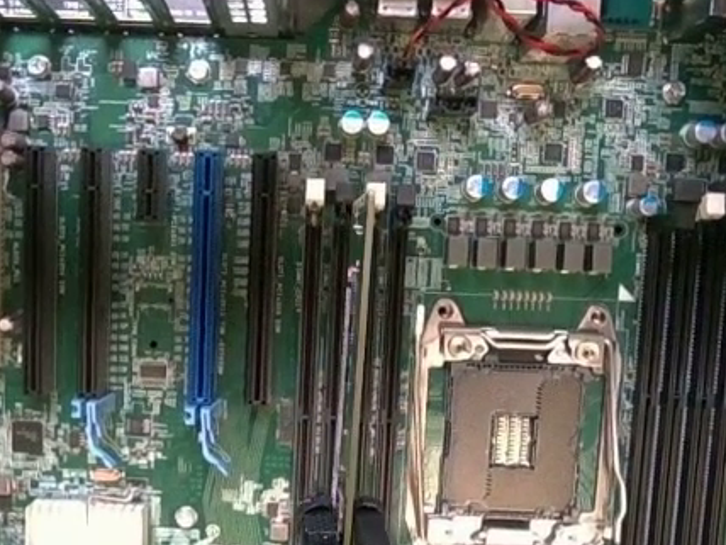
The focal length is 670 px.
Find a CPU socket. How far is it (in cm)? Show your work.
Position in the image: (519, 430)
Edges: (411, 424), (614, 426)
Apparent span = sqrt((614 - 411)**2 + (426 - 424)**2) = 203 px
Real span ~ 7.6 cm
Distance from the camera = focal length * real span / apparent span = 670 * 7.6 / 203 = 25.1 cm
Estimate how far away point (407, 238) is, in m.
0.24
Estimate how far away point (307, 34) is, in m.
0.24
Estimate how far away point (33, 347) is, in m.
0.24
